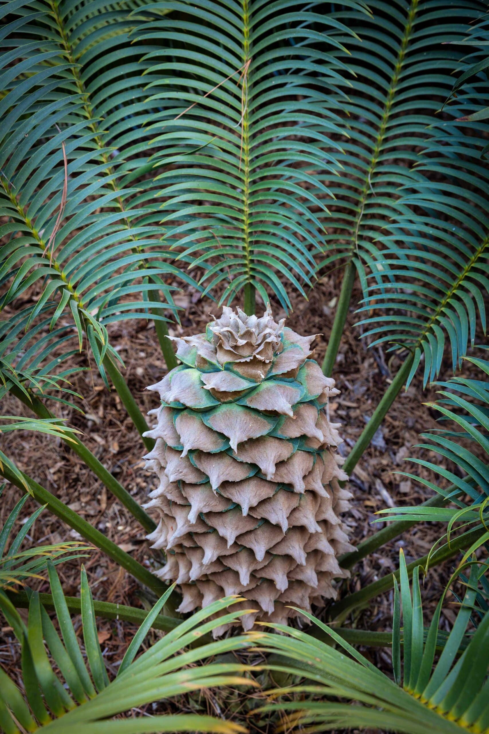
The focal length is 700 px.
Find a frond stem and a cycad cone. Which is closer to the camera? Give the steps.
Frond stem: at (90, 462), depth: about 77.9 cm
Cycad cone: at (248, 470), depth: about 67.5 cm
Compare the depths: 67.5 < 77.9
Closer: cycad cone
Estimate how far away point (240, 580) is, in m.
0.72
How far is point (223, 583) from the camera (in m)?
0.73
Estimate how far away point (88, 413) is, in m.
1.10
